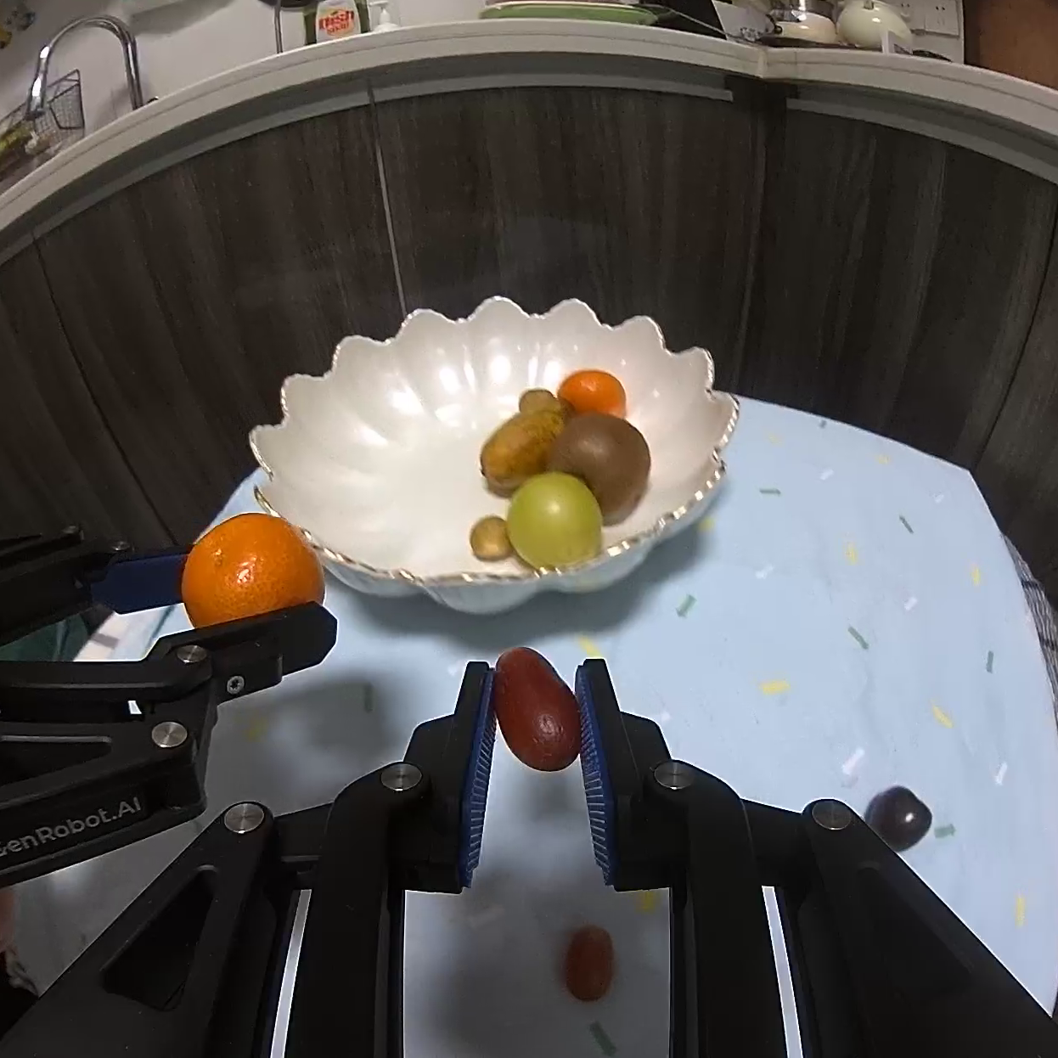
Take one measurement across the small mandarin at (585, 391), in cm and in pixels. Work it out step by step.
True size: about 4.4 cm
Edges: (559, 389), (625, 395)
Size in the image = sqrt((625 - 559)^2 + (395 - 389)^2) = 66 px
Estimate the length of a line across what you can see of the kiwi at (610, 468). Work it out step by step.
True size: about 5.8 cm
Edges: (565, 424), (642, 498)
Size in the image = sqrt((642 - 565)^2 + (498 - 424)^2) = 107 px
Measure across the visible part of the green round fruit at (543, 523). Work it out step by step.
True size: about 4.6 cm
Edges: (508, 535), (599, 506)
Size in the image = sqrt((599 - 508)^2 + (535 - 506)^2) = 96 px
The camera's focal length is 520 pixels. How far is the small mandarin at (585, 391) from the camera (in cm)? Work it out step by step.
Depth = focal length * true size / size in the image = 520 * 4.4 / 66 = 34.7 cm
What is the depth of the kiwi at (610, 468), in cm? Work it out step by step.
Depth = focal length * true size / size in the image = 520 * 5.8 / 107 = 28.2 cm
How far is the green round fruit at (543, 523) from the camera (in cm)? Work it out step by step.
Depth = focal length * true size / size in the image = 520 * 4.6 / 96 = 24.9 cm
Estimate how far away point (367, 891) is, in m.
0.050
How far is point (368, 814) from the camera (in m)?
0.064
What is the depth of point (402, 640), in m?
0.258
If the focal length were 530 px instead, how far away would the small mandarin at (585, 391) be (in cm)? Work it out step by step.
Depth = focal length * true size / size in the image = 530 * 4.4 / 66 = 35.3 cm
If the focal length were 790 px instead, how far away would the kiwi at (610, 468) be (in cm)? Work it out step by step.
Depth = focal length * true size / size in the image = 790 * 5.8 / 107 = 42.8 cm
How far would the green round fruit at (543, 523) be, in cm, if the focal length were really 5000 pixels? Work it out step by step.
Depth = focal length * true size / size in the image = 5000 * 4.6 / 96 = 239.6 cm
